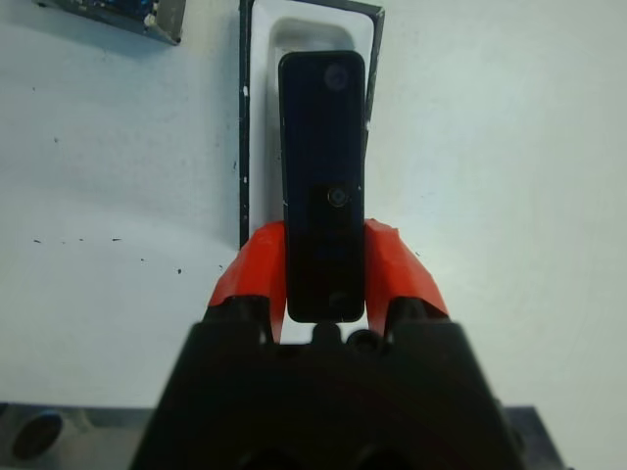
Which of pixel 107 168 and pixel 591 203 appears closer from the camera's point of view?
pixel 107 168

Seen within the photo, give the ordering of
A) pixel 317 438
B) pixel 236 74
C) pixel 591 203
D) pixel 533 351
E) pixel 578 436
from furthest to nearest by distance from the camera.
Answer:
pixel 578 436
pixel 533 351
pixel 591 203
pixel 236 74
pixel 317 438

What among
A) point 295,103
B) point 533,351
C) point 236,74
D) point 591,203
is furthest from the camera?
point 533,351

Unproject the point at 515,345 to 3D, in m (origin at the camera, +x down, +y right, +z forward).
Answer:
(0.061, 0.128, 0.194)

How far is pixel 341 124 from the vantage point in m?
0.10

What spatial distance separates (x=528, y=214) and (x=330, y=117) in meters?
0.13

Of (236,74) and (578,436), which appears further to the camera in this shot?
(578,436)

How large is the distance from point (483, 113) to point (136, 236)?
173 mm

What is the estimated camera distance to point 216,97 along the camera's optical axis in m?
0.12

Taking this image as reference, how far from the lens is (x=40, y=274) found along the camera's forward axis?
13.9cm

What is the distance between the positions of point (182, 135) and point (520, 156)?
0.526 feet

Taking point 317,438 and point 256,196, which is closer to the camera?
point 317,438

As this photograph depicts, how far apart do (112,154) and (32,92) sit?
3.6cm

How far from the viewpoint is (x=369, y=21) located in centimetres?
10.0

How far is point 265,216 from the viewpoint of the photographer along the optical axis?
12.6 centimetres

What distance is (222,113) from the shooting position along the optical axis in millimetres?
124

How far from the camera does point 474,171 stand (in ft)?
0.48

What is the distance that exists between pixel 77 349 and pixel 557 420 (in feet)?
1.12

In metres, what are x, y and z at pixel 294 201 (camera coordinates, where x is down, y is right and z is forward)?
(-0.019, -0.010, 0.106)

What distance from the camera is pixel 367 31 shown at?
0.10m

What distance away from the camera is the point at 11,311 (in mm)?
144

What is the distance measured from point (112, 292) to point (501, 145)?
0.21 meters

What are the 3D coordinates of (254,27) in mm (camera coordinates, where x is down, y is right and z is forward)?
(-76, -23, 97)
